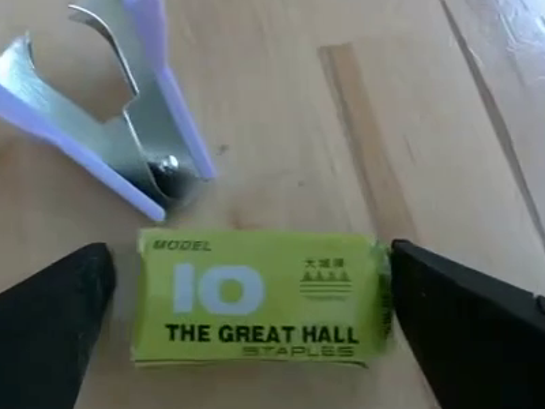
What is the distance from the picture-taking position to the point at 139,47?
9.9cm

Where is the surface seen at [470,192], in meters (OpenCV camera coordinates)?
(0.052, -0.003, 0.125)

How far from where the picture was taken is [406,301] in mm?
107

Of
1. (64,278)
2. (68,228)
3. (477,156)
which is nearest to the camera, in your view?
(64,278)

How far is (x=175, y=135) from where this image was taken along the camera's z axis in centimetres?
10.1

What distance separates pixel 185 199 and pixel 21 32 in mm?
70

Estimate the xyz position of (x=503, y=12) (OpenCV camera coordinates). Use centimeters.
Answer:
(7.0, -5.8, 14.3)

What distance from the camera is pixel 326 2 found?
0.13 m

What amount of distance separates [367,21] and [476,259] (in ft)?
0.24

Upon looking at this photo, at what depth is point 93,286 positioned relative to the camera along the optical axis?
9.2cm

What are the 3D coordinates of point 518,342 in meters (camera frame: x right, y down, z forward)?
(0.039, 0.022, 0.077)

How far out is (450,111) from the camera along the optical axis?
0.13m

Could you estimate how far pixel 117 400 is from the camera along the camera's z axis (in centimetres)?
9.7

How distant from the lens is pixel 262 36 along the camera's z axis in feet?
0.42

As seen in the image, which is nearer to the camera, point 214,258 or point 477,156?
point 214,258

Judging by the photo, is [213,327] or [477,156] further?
[477,156]

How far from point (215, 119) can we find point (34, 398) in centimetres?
7.7

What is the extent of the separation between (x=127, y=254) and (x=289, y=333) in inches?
1.69

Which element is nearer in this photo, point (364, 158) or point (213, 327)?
point (213, 327)

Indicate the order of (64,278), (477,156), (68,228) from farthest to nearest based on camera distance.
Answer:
(477,156) > (68,228) > (64,278)

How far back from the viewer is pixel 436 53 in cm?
13.5

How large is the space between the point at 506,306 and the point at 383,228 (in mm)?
40

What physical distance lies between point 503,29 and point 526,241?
6.5 centimetres
